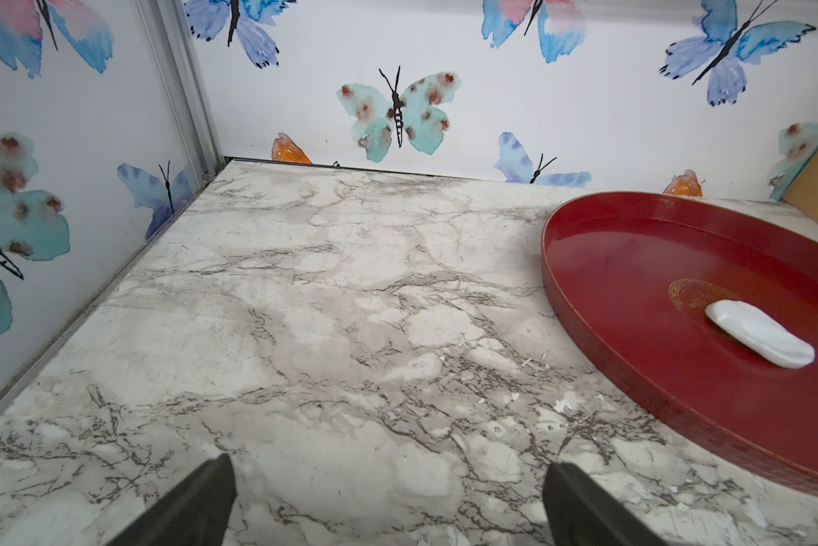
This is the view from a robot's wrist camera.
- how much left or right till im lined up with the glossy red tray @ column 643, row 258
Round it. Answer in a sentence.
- In the left-right direction, the glossy red tray is displaced from the claw by 26cm to the right.
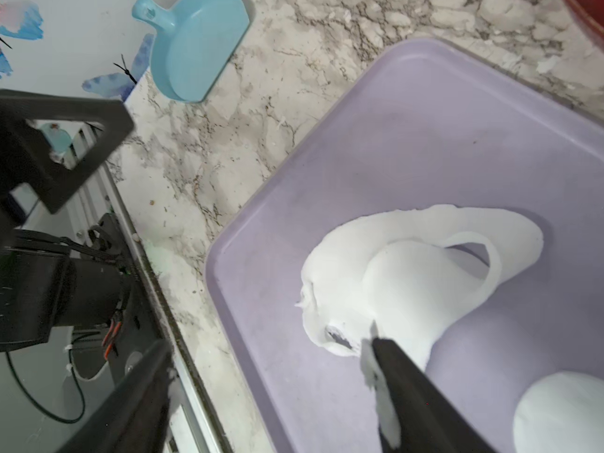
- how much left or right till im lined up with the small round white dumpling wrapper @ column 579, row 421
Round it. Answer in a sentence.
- In the left-right direction, the small round white dumpling wrapper @ column 579, row 421 is displaced from the claw by 15cm to the right.
